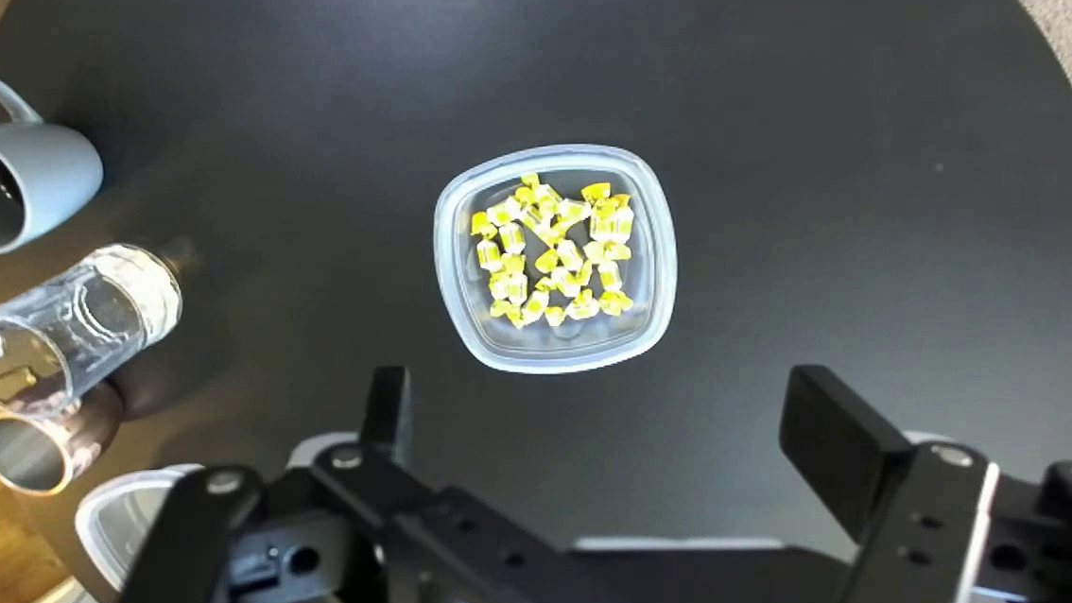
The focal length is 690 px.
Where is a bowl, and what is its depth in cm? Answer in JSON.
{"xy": [566, 347], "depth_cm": 59.5}
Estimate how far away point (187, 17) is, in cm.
53.7
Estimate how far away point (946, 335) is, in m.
0.55
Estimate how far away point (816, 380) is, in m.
0.15
